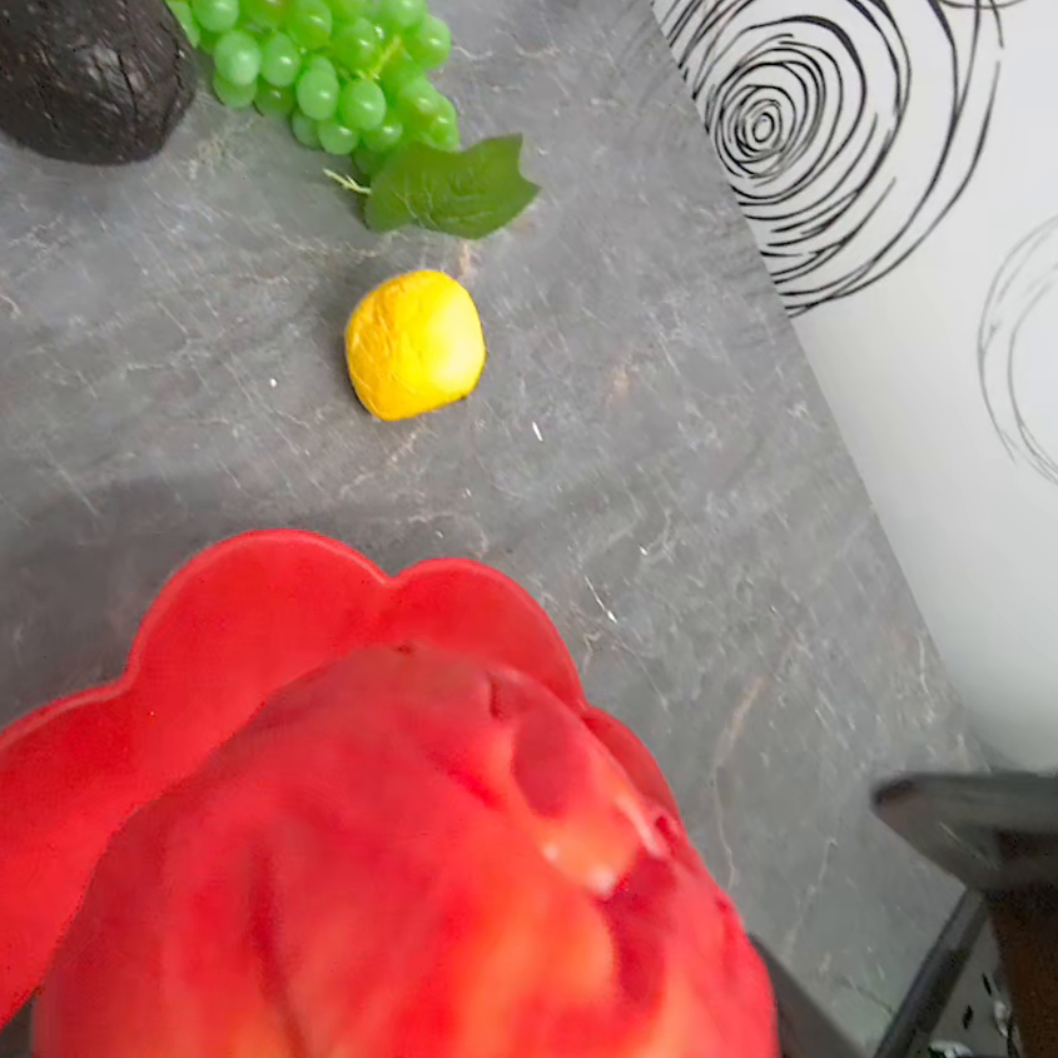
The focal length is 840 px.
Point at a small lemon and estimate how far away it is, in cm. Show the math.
Position in the image: (415, 336)
Edges: (348, 365), (479, 321)
Size in the image = √((479 − 348)² + (365 − 321)²) = 138 px
Actual size ≈ 5.2 cm
Depth = focal length × actual size / size in the image = 840 × 5.2 / 138 = 31.7 cm
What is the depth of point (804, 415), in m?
0.601
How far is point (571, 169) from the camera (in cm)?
51.5
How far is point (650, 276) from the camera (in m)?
0.530
